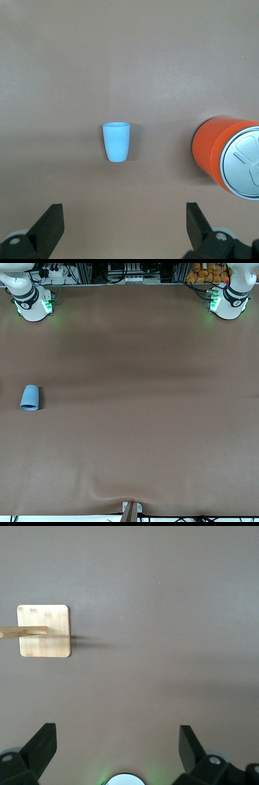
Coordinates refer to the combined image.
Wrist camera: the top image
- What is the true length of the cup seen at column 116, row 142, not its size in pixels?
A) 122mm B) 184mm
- A
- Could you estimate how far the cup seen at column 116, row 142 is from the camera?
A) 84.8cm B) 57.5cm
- B
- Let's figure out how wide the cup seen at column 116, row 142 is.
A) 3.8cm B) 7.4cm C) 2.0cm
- B
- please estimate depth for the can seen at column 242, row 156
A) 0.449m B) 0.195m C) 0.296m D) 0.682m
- A
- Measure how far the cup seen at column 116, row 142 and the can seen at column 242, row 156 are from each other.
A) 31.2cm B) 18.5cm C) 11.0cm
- A
